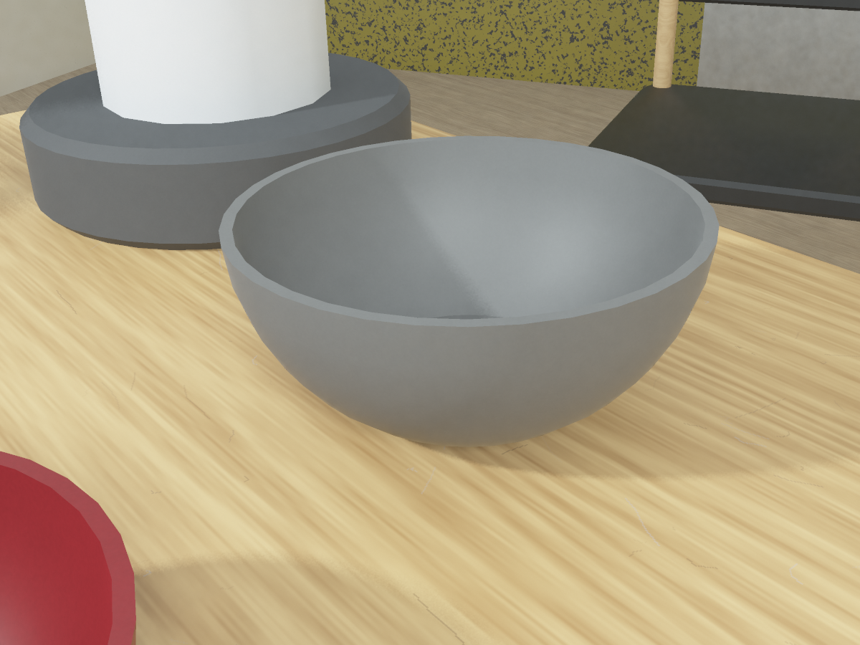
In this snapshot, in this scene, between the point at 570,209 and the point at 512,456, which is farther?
the point at 570,209

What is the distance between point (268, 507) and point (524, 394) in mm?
62

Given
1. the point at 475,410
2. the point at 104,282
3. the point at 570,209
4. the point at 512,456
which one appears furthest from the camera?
the point at 104,282

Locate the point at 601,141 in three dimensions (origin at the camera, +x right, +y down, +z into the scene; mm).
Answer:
(228, -240, 1368)

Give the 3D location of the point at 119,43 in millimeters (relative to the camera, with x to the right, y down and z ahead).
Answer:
(-104, -93, 343)

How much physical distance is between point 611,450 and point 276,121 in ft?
0.578

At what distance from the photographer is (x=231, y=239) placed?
226 mm

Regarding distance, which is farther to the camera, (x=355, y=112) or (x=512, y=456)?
(x=355, y=112)

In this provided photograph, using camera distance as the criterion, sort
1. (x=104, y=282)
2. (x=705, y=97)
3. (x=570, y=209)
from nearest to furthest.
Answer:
(x=570, y=209) → (x=104, y=282) → (x=705, y=97)

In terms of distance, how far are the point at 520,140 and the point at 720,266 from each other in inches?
3.25

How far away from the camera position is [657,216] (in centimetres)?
25.9

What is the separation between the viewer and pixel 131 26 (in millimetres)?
337

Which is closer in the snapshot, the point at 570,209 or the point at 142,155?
the point at 570,209

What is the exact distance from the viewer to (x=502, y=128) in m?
2.945

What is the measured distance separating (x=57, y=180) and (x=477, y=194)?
0.148 m

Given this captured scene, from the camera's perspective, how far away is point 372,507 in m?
0.219

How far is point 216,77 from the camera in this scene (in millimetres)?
341

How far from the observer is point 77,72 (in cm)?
364.5

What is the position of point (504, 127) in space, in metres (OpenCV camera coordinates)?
(0.215, -0.558, 2.950)

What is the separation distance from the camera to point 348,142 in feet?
1.126

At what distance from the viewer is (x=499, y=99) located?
3206 mm

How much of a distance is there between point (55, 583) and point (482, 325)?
0.084 metres

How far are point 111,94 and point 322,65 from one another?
75 millimetres
